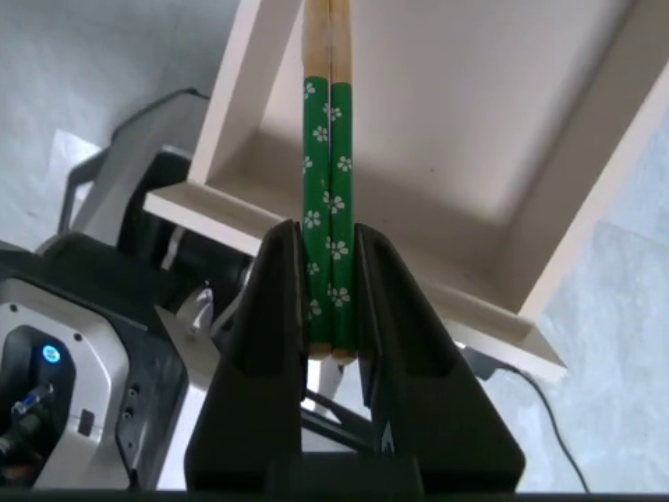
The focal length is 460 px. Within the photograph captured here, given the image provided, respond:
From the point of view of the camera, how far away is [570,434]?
1.01 m

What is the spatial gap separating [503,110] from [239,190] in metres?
0.30

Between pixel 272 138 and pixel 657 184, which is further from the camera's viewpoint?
pixel 657 184

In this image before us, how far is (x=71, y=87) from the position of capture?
0.96 meters

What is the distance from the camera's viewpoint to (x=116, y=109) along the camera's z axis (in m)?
0.96

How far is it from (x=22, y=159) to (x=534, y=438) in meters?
1.36

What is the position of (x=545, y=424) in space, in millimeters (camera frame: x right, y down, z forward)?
(441, 365, 993)

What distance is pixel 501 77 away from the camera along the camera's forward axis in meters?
0.50

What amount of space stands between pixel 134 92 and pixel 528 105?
79.1cm

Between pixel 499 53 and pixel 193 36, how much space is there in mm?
633

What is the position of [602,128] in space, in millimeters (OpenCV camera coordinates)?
(239, -110, 428)

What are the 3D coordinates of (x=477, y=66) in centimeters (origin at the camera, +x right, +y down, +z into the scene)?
(15.3, -19.9, 50.3)

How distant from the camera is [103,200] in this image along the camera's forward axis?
0.80 metres

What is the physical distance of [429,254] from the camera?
56.7cm

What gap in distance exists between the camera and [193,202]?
0.41m

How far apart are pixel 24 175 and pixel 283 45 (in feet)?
3.03

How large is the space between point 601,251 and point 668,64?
60.2 centimetres

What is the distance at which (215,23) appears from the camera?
86.3 cm

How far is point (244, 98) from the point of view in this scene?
442 mm

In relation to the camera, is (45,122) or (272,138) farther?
(45,122)
